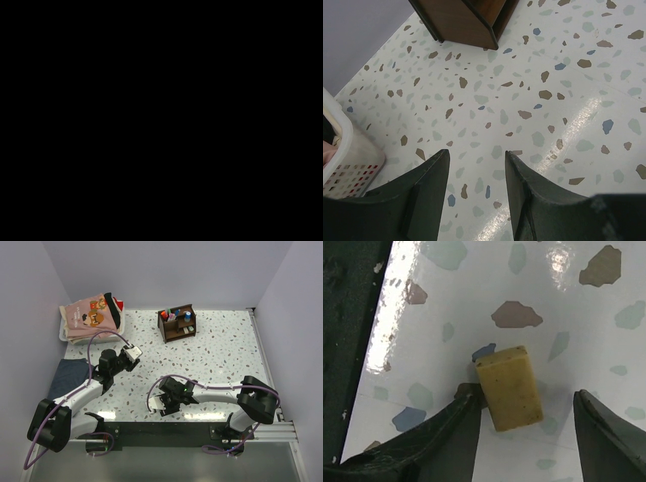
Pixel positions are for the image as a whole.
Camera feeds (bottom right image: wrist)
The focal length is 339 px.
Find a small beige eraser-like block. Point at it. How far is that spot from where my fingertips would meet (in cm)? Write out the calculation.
Where the fingertips would meet: pixel (525, 397), depth ~ 14.9 cm
Small beige eraser-like block: pixel (510, 386), depth ~ 13.7 cm
Forward = object depth - fingertip depth = 13.7 - 14.9 = -1.2 cm
Right of the fingertips ~ -0.6 cm
Down from the fingertips ~ -0.6 cm
Distance = sqrt(forward**2 + right**2 + down**2) = sqrt((-1.2)**2 + (-0.6)**2 + (-0.6)**2) = 1.5 cm
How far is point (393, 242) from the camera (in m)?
0.12
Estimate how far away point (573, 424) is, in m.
0.16
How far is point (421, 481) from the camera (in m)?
0.07
